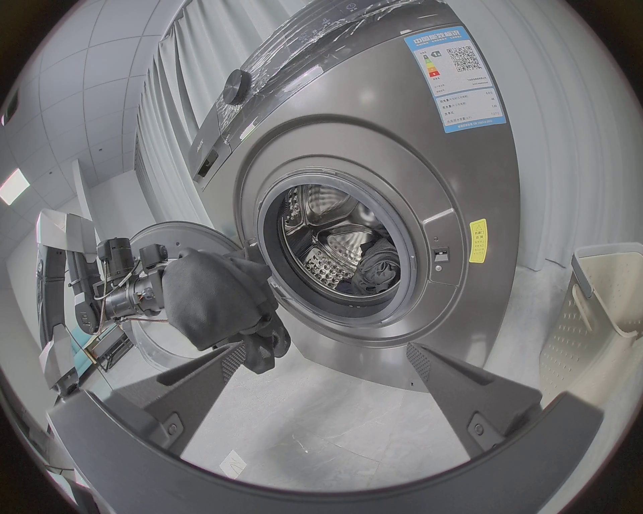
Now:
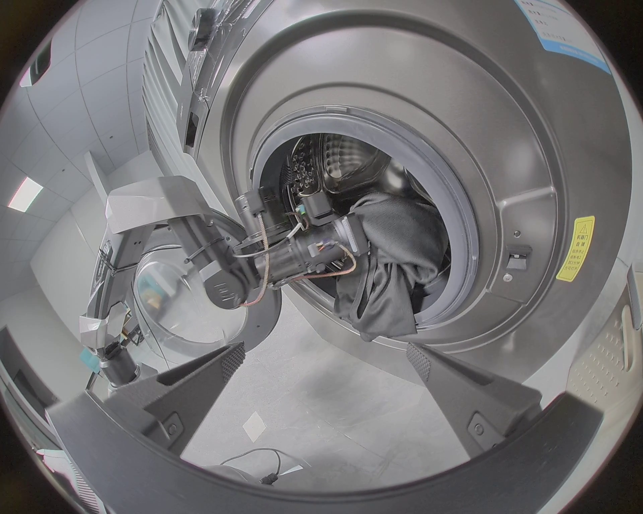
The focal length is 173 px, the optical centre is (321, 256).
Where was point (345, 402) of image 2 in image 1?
[332, 414]
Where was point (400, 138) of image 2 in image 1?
[363, 190]
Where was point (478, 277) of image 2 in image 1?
[419, 270]
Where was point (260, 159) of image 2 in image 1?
[269, 195]
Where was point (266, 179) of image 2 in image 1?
[270, 211]
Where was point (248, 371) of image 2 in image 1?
[231, 395]
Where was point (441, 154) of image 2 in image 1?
[386, 198]
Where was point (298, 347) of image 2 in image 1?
[282, 368]
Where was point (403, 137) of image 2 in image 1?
[365, 189]
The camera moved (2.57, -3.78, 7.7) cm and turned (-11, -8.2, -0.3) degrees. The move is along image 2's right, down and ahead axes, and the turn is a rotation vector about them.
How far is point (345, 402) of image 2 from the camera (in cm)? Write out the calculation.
In image 1: (332, 414)
Lens distortion: too large to triangulate
Estimated depth ≈ 42.7 cm
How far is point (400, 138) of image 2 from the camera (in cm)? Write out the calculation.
In image 1: (363, 190)
Lens distortion: too large to triangulate
Estimated depth ≈ 9.6 cm
